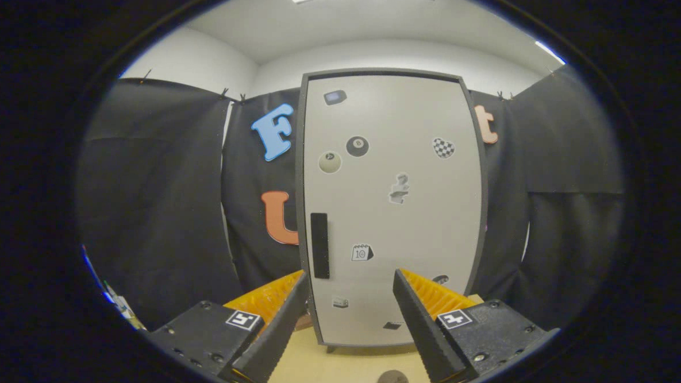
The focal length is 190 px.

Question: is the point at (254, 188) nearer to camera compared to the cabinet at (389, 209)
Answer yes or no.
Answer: no

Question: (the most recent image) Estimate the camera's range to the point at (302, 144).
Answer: 36.9 cm

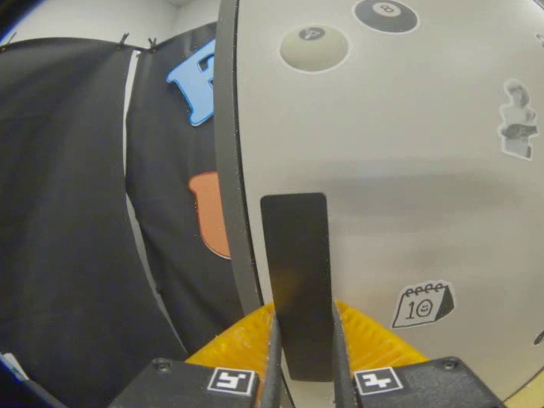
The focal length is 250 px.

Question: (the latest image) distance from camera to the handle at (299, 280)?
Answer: 11.8 cm

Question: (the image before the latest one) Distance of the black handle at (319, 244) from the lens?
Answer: 35.4 cm

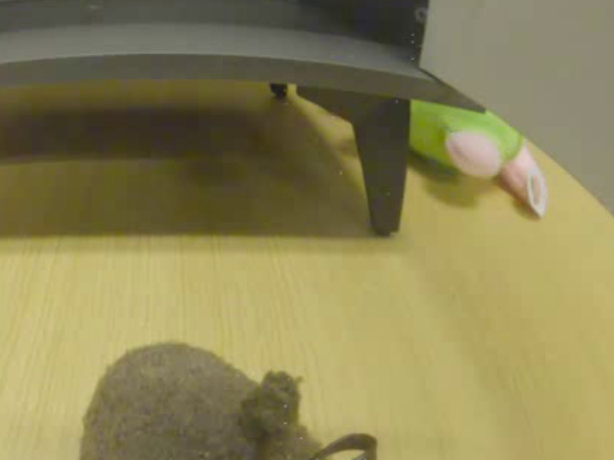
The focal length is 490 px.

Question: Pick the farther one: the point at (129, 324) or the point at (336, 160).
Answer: the point at (336, 160)

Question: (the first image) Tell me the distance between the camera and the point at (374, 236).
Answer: 34.2 cm

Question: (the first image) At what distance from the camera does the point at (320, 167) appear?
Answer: 36.1 cm

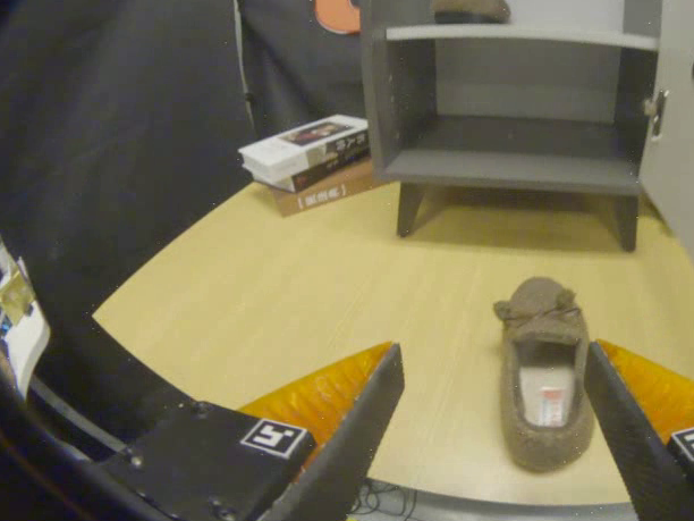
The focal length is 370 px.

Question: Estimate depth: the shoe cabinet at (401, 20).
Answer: 17.6 cm

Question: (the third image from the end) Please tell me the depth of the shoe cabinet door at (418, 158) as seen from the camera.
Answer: 12.4 cm

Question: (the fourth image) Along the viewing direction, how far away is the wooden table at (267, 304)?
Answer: 22.7 cm

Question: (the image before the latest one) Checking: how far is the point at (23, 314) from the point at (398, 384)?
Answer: 18.7 cm

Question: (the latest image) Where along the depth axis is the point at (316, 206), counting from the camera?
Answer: 31.7 cm

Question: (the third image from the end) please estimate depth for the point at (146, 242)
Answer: 85.1 cm

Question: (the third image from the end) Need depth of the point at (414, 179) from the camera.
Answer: 12.6 cm

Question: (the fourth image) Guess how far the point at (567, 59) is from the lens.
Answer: 20.4 cm

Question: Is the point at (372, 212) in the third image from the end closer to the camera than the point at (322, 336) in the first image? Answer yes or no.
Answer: yes

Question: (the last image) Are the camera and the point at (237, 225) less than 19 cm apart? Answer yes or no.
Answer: no

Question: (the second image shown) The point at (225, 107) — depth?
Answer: 15.1 cm

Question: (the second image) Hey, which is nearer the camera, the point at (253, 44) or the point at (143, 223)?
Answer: the point at (253, 44)

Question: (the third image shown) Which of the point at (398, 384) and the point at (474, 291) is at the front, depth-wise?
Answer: the point at (398, 384)

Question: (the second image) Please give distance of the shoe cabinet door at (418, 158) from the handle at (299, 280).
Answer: 10.1 cm

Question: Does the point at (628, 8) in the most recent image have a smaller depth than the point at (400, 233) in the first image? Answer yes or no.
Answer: yes

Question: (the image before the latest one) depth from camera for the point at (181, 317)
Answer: 22.5 cm

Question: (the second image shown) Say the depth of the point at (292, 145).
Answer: 14.3 cm

